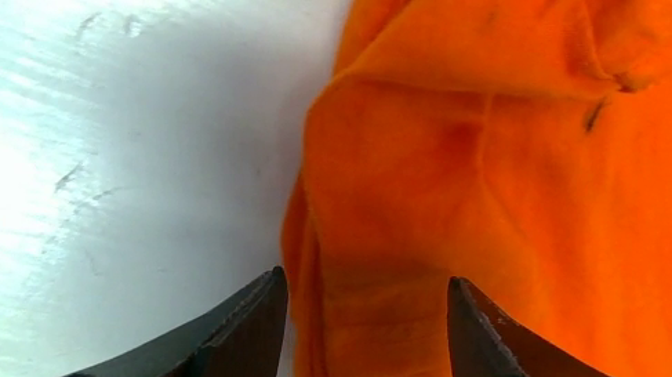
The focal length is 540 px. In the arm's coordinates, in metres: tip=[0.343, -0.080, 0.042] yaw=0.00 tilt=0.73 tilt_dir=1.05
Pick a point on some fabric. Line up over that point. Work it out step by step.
Fabric: pixel (571, 115)
Where the gripper would land: (348, 269)
Error right in the picture ≈ 0.087 m
Error up in the picture ≈ 0.043 m
Picture right, in the arm's axes = (cos(yaw), sin(yaw)) = (cos(0.00), sin(0.00)) = (1.000, 0.000)
Picture up, in the arm's axes = (-sin(yaw), cos(yaw)) = (0.000, 1.000)
Move = error right × picture right + error up × picture up = 0.087 × (1.000, 0.000) + 0.043 × (0.000, 1.000) = (0.087, 0.043) m
New position = tip + move = (0.343, -0.080) + (0.087, 0.043) = (0.430, -0.037) m
Length of the move = √(0.087² + 0.043²) = 0.097 m
Lined up before the move (within 0.02 m)? 0.097 ≥ 0.02, so no
